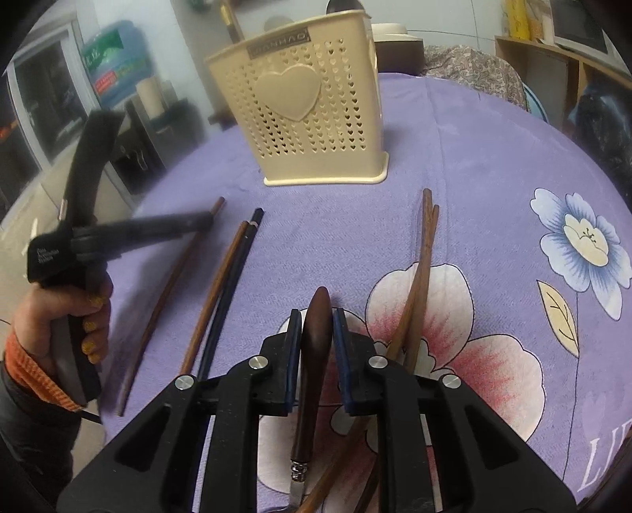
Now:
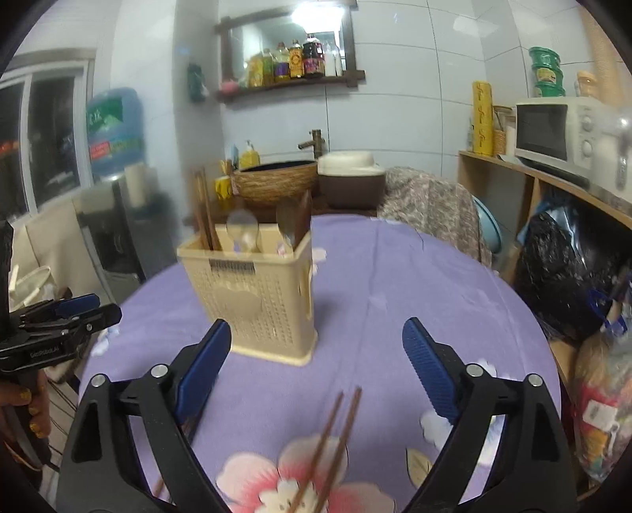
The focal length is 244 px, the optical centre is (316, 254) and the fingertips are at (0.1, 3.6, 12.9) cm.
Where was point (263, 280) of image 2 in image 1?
[322, 50]
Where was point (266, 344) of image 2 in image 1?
[327, 159]
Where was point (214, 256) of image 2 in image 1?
[253, 40]
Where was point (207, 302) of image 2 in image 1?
[245, 117]
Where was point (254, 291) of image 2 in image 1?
[311, 68]
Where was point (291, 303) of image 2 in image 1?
[362, 77]
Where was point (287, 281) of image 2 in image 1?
[355, 41]
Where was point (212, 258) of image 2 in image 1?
[251, 42]
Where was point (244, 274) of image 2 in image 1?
[296, 50]
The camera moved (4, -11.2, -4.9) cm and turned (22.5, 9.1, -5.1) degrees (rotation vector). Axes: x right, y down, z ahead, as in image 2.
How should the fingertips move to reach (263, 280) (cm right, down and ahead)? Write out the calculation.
Match in image 1: (322, 50)
Lens distortion: too large to triangulate
Estimated depth ≈ 22.1 cm
Right of the camera ≈ -5.0 cm
Down from the camera ≈ 2.4 cm
From the fingertips = (right, down, depth) - fingertips = (-5.0, 2.4, 22.1) - (0.1, 3.6, 12.9) = (-5.1, -1.2, 9.2) cm
If I closed now, would that point be between the fingertips? no
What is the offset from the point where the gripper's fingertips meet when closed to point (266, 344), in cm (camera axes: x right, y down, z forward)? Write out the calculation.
Match in image 1: (327, 159)
Lens distortion: too large to triangulate
Estimated depth ≈ 27.8 cm
Right of the camera ≈ -6.2 cm
Down from the camera ≈ 10.9 cm
From the fingertips = (right, down, depth) - fingertips = (-6.2, 10.9, 27.8) - (0.1, 3.6, 12.9) = (-6.3, 7.3, 14.9) cm
If I closed now, would that point be between the fingertips? no
